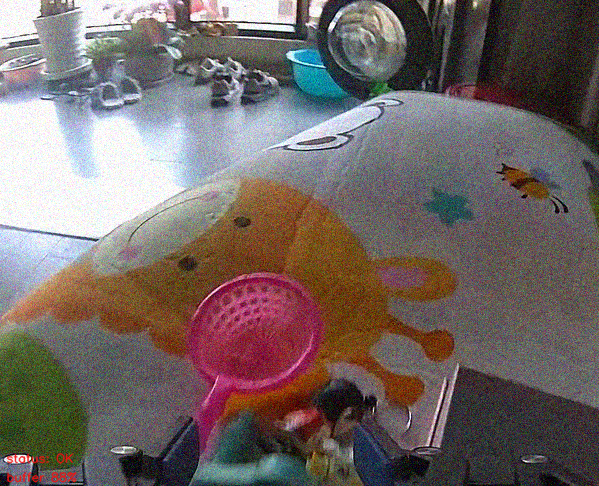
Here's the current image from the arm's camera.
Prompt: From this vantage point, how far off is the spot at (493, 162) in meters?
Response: 0.47 m.

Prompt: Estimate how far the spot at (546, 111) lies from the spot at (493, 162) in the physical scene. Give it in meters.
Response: 0.39 m.

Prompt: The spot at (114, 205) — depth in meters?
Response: 1.41 m.

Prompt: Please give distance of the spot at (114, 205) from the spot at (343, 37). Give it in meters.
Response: 1.05 m.

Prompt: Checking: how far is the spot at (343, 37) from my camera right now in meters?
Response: 1.74 m.

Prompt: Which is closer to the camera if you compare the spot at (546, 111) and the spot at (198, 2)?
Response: The spot at (546, 111).

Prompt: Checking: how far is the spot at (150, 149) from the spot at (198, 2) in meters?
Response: 1.30 m.

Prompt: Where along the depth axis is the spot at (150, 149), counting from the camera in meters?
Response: 1.73 m.

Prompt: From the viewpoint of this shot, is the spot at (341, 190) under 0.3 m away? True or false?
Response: False.

